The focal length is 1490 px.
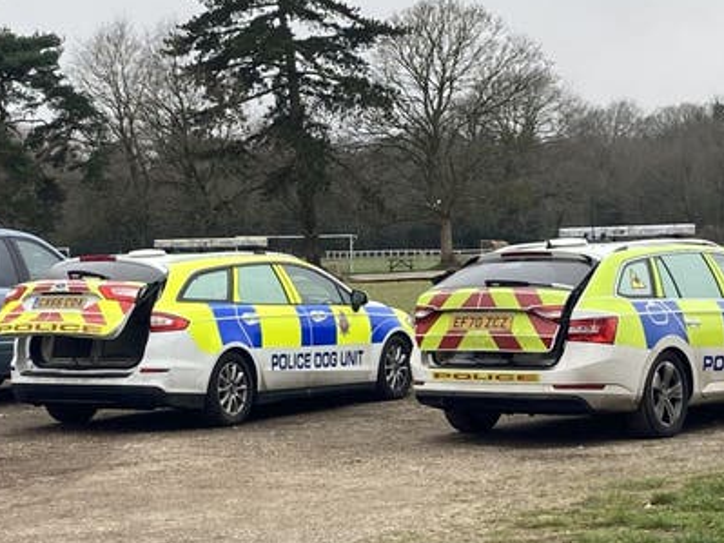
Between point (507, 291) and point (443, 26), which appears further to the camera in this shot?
point (443, 26)

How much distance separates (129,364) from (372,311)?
119 inches

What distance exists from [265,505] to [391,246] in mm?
67912

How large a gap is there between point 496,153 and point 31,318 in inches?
2150

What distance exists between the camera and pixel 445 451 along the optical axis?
1059 centimetres

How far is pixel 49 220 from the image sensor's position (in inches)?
2523

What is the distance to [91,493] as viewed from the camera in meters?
9.09

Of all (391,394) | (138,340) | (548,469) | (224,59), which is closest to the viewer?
(548,469)

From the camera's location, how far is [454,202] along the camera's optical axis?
66.6 meters

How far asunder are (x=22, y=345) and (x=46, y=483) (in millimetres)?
2954

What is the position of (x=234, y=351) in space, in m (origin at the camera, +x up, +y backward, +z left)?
(-0.66, -12.27, 1.05)

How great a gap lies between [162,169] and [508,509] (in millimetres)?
60172

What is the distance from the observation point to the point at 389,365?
14042 millimetres

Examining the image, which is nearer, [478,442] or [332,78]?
[478,442]

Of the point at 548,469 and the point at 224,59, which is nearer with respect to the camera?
the point at 548,469

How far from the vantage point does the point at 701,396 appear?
1117cm

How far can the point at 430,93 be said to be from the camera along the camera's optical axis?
6531cm

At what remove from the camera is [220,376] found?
1210 centimetres

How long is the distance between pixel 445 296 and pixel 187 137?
54.4 meters

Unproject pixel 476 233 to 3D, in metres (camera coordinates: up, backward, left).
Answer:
(1.88, -73.94, -5.63)

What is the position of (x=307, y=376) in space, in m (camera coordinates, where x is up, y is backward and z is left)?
(-0.92, -13.01, 0.47)

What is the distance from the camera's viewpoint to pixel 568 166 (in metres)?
71.4

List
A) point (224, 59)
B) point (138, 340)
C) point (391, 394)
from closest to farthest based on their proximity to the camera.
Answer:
point (138, 340)
point (391, 394)
point (224, 59)
